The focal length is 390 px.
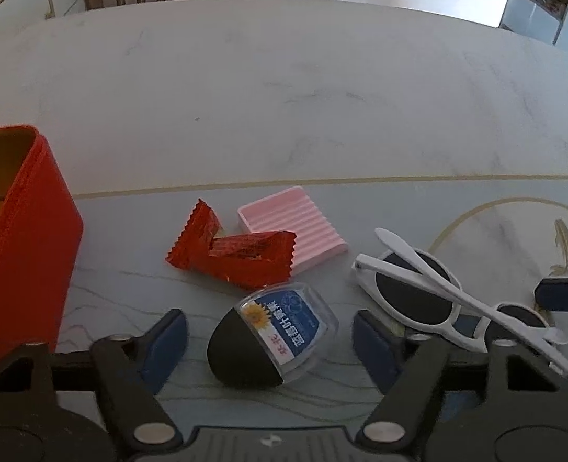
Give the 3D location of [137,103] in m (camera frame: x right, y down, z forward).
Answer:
(-0.106, -0.092, 0.260)

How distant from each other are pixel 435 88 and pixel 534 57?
0.24 meters

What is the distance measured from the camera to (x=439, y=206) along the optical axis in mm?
219

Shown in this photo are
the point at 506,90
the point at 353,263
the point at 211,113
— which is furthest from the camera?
the point at 506,90

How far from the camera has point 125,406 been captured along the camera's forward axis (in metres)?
0.07

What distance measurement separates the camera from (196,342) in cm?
16.1

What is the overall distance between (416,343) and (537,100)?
1.145 feet

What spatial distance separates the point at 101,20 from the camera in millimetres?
356

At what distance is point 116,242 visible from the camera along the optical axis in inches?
7.41

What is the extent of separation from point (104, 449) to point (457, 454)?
5.7 centimetres

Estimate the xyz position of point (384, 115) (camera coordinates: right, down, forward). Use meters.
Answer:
(0.073, -0.083, 0.269)

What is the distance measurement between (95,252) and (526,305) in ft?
0.75

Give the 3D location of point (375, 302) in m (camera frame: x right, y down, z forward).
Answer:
(0.043, 0.034, 0.179)

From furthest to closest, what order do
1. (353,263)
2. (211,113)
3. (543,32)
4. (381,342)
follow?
(543,32) → (211,113) → (353,263) → (381,342)

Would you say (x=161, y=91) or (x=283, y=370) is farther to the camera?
(x=161, y=91)

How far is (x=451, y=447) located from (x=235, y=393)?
11.1 cm

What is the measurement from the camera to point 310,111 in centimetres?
26.4

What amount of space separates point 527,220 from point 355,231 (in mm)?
121

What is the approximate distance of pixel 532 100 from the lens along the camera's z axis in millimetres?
317

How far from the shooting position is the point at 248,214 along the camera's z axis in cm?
19.6

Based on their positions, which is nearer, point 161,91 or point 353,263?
point 353,263

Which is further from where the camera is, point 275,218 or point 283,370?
point 275,218

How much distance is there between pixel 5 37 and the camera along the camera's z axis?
13.61 inches
